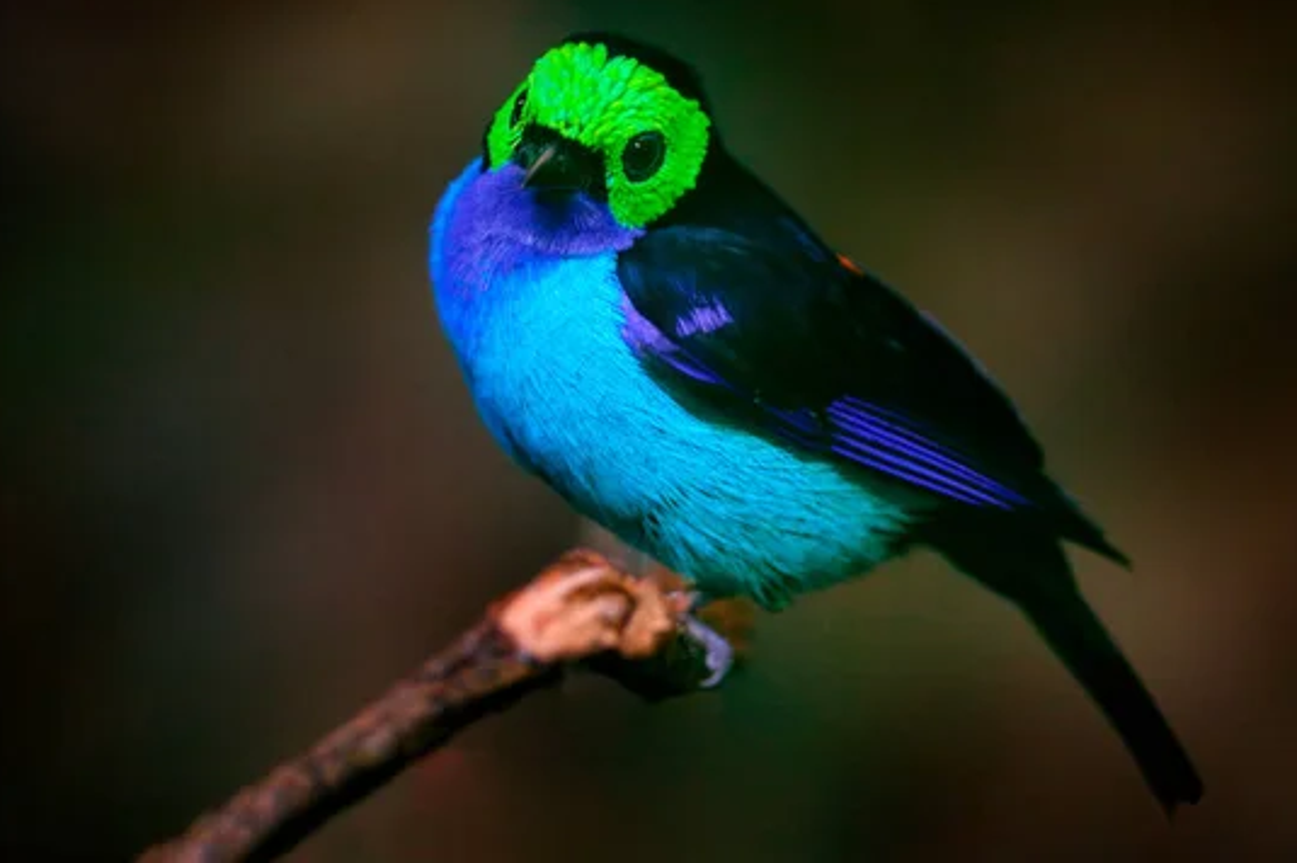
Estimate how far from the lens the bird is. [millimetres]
Around 222 mm

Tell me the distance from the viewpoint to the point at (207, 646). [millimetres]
Around 253 mm

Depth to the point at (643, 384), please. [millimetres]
Around 221 mm

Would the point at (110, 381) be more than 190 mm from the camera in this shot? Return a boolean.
True

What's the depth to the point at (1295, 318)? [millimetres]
Around 243 mm

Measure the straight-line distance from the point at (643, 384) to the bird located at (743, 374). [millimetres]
Around 11 mm

